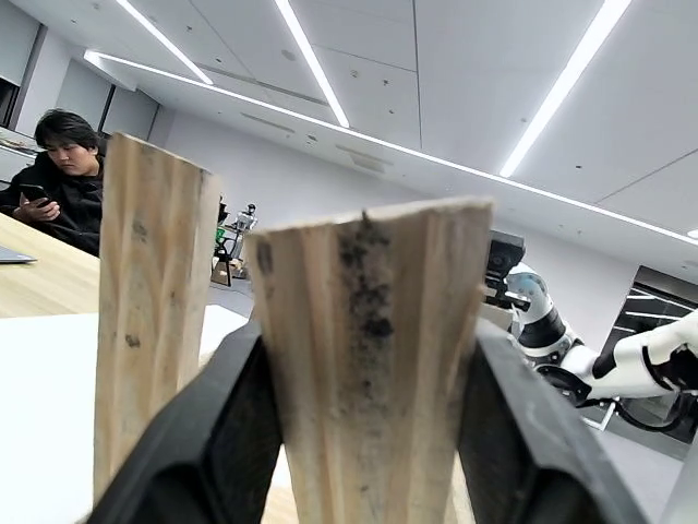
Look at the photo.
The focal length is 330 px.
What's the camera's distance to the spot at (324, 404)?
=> 74 mm
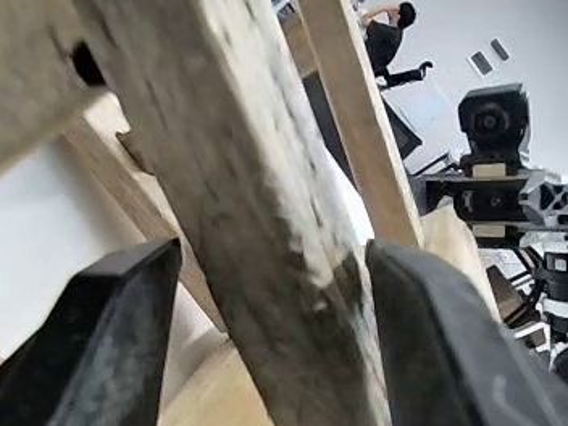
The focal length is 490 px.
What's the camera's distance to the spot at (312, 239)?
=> 82 mm
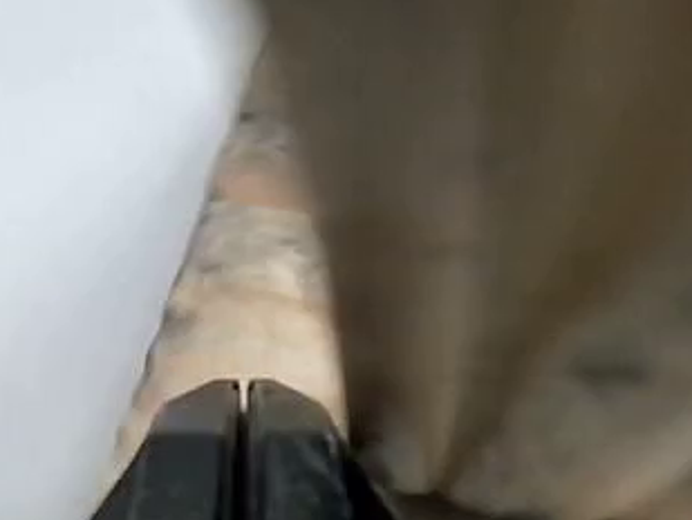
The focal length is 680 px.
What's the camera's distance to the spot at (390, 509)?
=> 66 mm
